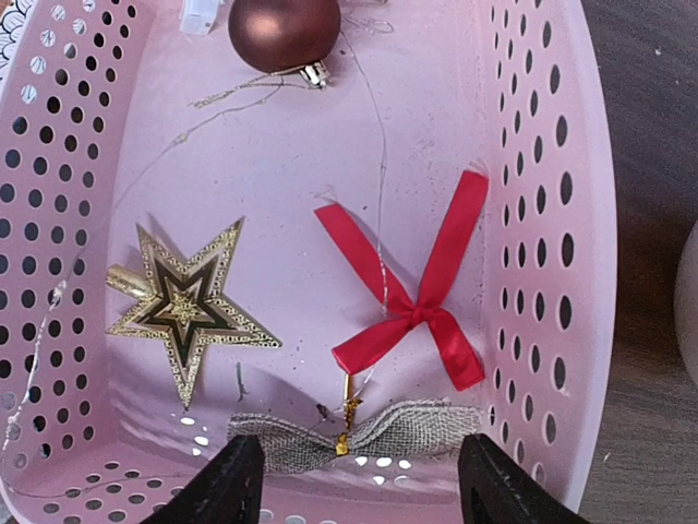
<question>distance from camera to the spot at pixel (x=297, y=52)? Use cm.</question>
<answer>It's roughly 13.3 centimeters from the lens.</answer>
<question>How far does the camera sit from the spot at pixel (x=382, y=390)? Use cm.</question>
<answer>Roughly 14.8 centimeters from the viewpoint.</answer>
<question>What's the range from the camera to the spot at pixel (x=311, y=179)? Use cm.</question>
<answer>That's 15.8 centimeters.</answer>
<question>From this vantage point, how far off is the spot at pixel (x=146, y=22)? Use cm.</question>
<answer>Depth: 16.6 centimeters.</answer>
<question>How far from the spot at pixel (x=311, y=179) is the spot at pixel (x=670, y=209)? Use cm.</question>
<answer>17.6 centimeters or so.</answer>
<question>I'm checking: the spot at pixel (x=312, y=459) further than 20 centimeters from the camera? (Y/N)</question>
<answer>N</answer>
